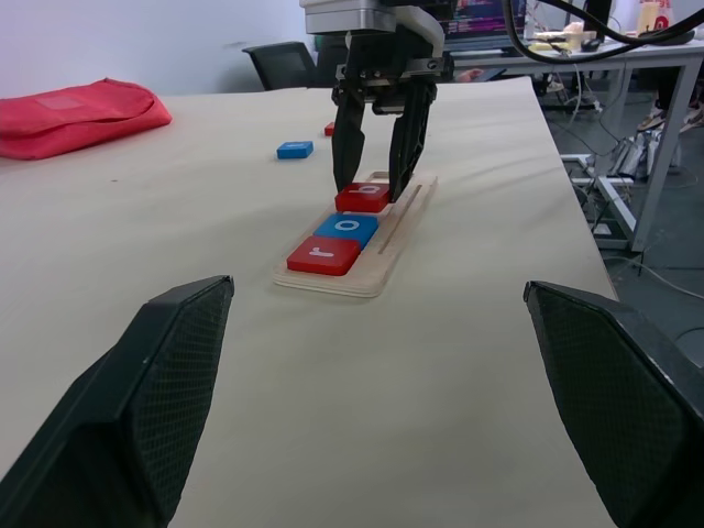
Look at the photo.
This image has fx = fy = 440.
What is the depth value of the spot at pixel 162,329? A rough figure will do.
7 centimetres
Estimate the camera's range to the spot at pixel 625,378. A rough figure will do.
7 centimetres
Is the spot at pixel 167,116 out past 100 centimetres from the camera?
no
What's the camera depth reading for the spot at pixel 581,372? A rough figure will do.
8 centimetres
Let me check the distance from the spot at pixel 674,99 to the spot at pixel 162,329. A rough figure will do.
163 centimetres
